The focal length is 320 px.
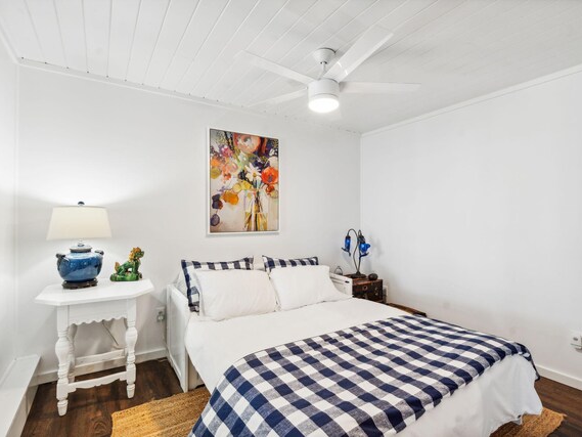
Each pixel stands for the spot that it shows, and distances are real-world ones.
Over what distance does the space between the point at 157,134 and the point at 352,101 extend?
1833 millimetres

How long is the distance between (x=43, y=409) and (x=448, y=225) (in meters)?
3.61

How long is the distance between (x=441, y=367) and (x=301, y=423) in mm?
814

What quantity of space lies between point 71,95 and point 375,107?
268cm

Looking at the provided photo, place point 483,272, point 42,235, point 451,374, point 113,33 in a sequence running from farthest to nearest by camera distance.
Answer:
1. point 483,272
2. point 42,235
3. point 113,33
4. point 451,374

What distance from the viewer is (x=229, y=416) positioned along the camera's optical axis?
1.38 metres

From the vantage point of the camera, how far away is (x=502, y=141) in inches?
111

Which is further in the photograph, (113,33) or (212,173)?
(212,173)

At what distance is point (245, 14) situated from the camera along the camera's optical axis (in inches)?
71.6

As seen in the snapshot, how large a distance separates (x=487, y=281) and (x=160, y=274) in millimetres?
2949

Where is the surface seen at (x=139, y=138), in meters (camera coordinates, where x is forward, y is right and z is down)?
(2.78, -1.31, -0.69)

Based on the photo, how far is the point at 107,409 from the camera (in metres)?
2.15

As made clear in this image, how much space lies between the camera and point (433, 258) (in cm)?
337

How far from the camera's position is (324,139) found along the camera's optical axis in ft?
12.7

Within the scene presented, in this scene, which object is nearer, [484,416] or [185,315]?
[484,416]

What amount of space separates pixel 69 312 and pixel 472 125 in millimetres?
3611

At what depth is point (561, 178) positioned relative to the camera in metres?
2.48

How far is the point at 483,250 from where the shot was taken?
2.95 meters

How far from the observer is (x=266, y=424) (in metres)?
1.22

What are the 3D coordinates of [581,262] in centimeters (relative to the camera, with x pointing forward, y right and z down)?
(239, 215, 33)

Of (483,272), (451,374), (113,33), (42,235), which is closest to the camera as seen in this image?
(451,374)

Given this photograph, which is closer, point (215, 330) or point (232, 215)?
point (215, 330)

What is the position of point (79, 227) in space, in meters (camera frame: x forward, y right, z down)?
(2.21, -1.45, 0.06)
